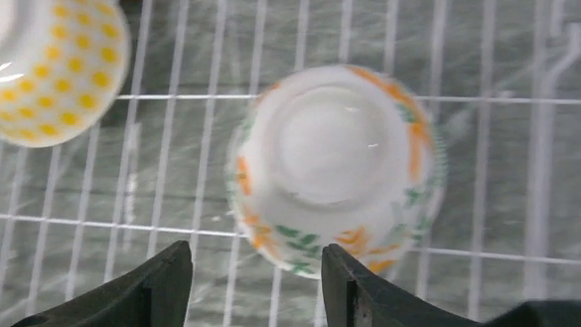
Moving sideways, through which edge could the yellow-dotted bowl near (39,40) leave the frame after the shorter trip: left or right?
left

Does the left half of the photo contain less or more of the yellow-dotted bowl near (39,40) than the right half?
more

